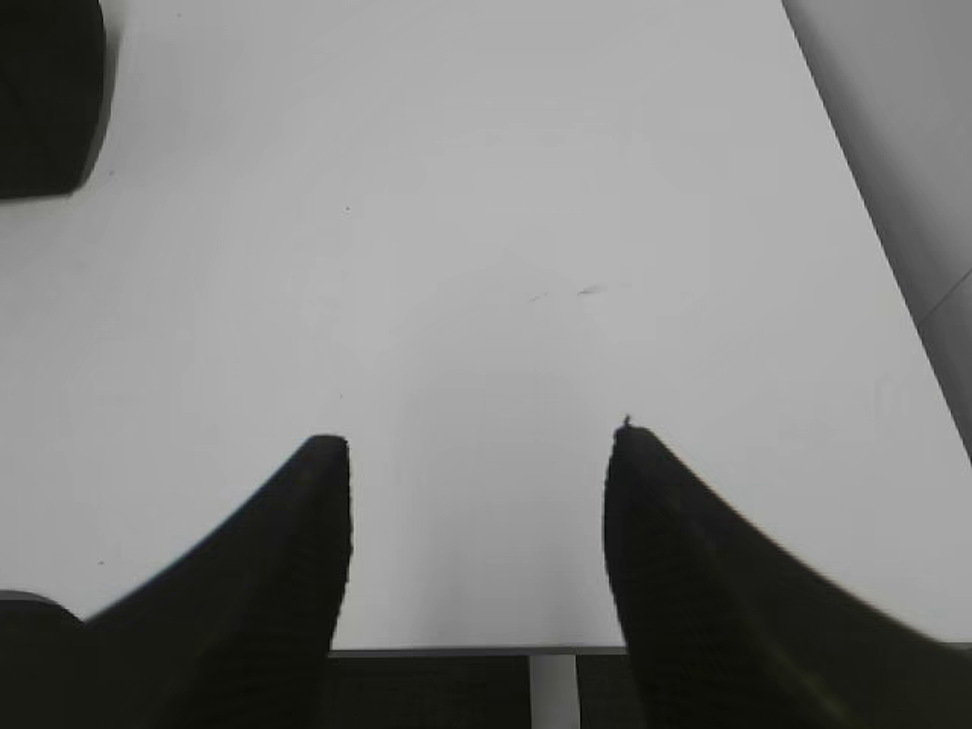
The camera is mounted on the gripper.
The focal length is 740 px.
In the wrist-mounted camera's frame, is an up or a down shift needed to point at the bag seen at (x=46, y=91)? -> up
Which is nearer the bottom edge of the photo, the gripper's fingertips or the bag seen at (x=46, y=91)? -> the gripper's fingertips
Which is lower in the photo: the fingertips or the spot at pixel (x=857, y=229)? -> the fingertips
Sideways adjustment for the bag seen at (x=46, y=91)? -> 0.166 m left
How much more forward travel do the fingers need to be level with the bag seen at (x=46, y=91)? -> ~0.211 m
